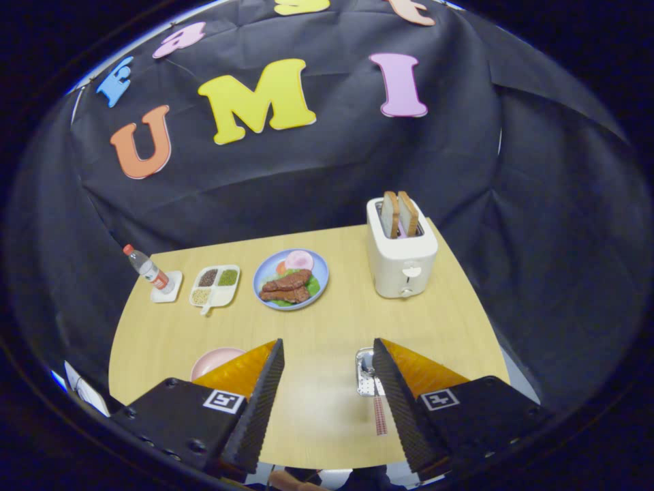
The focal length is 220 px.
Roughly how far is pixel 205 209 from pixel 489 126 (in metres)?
1.166

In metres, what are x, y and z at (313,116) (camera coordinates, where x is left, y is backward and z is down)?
(0.045, -0.574, -0.464)

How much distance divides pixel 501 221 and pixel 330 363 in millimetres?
886

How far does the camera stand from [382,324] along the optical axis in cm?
44.4

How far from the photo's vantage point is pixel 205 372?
367 millimetres

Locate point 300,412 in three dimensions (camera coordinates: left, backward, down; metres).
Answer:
(0.055, -0.305, 0.375)

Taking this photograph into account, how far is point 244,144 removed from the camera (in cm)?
61.5

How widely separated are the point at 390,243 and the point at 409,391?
36.3 centimetres

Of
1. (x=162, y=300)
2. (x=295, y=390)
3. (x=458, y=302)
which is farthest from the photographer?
(x=162, y=300)

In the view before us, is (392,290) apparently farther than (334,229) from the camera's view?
No

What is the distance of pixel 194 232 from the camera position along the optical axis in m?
0.826

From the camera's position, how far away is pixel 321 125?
60.0 centimetres

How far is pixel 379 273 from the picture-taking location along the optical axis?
0.449 meters

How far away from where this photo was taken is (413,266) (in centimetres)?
39.6

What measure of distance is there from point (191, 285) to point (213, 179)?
0.430 metres

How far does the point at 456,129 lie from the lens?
57.1cm

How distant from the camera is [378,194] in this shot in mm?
791

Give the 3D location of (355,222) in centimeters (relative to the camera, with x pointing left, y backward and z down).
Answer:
(-11.6, -87.4, -10.5)

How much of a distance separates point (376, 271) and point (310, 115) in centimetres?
56.5

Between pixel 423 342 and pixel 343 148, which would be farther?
pixel 343 148

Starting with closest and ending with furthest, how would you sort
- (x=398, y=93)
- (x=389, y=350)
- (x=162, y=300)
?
1. (x=389, y=350)
2. (x=398, y=93)
3. (x=162, y=300)

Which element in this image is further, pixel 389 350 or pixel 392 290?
pixel 392 290

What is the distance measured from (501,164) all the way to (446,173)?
26.2 centimetres
